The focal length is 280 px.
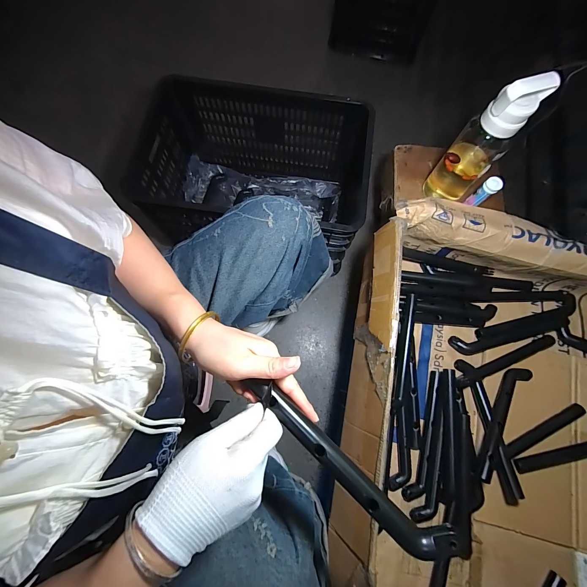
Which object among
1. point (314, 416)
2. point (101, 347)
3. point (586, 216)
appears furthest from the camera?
point (586, 216)

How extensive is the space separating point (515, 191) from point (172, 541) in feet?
4.095

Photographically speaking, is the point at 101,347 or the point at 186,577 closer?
the point at 101,347

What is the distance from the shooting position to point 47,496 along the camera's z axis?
0.183 metres

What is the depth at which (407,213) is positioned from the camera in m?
0.542

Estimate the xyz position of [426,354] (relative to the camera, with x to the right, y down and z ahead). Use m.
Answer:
(0.289, 0.133, 0.614)

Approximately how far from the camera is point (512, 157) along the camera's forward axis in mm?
922

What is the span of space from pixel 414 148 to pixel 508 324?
18.68 inches

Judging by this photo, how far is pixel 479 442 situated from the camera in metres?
0.562

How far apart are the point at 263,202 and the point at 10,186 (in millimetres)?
322

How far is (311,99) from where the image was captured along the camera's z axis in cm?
69.7

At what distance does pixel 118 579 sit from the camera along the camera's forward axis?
0.678 ft

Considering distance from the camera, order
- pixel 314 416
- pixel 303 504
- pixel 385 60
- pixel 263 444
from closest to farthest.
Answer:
pixel 263 444 < pixel 314 416 < pixel 303 504 < pixel 385 60

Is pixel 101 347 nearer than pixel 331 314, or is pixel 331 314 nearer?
pixel 101 347

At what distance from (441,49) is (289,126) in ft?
2.262

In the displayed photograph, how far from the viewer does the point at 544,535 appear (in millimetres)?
515

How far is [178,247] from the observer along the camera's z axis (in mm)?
482

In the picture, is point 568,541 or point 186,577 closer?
point 186,577

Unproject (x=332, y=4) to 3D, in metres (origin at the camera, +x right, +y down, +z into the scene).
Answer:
(0.136, -1.008, 0.987)

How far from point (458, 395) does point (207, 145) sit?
0.978 m

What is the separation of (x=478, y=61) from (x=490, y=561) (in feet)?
4.625

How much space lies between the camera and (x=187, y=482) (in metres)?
0.223

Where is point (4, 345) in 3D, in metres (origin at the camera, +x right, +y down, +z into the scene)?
(-0.166, 0.030, 0.163)
